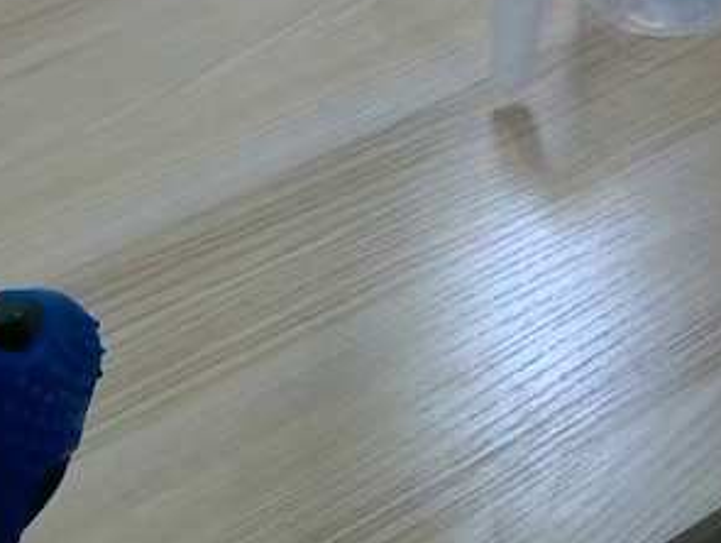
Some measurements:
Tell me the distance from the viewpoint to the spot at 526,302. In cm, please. 32.4 cm or so.
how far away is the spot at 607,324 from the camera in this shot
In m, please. The camera is 0.314 m from the spot at 607,324.
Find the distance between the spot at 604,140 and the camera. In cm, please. 36.8 cm.
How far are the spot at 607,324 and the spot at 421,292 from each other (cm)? I'd say 6.4 cm.
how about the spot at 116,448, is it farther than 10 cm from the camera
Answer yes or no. yes
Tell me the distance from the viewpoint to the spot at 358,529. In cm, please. Roughly 28.1 cm.
